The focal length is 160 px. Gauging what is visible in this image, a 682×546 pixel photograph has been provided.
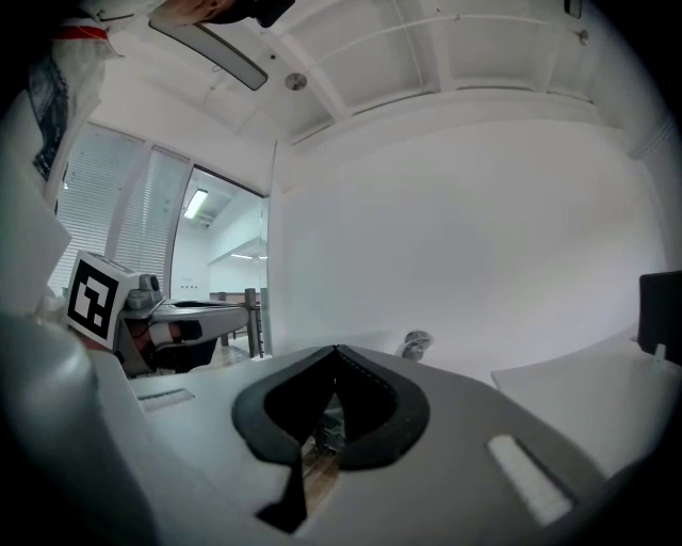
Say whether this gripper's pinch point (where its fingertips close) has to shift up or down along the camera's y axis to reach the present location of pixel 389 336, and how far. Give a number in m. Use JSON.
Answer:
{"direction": "down", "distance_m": 0.467}

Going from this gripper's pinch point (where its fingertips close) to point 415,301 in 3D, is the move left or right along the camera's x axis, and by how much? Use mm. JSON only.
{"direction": "right", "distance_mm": 539}

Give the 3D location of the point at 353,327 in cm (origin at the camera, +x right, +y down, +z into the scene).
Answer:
(11.3, 50.1, 127.0)

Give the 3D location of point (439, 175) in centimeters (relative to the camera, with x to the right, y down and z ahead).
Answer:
(77.3, -70.5, 103.2)

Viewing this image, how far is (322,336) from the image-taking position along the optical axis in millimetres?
1406

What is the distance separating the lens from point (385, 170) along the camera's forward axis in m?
1.26

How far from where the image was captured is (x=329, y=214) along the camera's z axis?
149.4 centimetres

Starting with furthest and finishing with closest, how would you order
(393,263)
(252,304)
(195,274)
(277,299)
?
(195,274) > (252,304) > (277,299) > (393,263)

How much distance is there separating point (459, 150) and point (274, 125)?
237.5 cm

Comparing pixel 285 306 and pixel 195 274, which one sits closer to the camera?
pixel 285 306

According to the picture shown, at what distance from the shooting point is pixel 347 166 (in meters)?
1.45

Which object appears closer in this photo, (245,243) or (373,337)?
(373,337)

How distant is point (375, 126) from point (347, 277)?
71.37 inches

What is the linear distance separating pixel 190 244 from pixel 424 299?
5150 mm

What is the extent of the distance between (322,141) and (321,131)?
0.676 feet

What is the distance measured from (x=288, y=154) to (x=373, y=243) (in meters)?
1.97

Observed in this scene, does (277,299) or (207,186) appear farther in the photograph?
(207,186)

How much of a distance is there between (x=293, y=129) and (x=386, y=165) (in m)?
1.80

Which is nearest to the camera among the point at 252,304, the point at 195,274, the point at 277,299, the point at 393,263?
the point at 393,263

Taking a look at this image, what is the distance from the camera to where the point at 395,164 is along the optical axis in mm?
1214

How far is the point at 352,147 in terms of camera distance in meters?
1.66

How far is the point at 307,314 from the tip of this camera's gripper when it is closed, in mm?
1494

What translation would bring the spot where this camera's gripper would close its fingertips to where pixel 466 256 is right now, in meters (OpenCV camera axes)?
(0.852, -0.122, 0.808)

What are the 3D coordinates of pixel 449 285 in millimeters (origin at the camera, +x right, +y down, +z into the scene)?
(735, 124, 957)

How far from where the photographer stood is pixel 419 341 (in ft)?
2.24

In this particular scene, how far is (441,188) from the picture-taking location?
3.347 ft

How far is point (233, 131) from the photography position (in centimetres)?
125.7
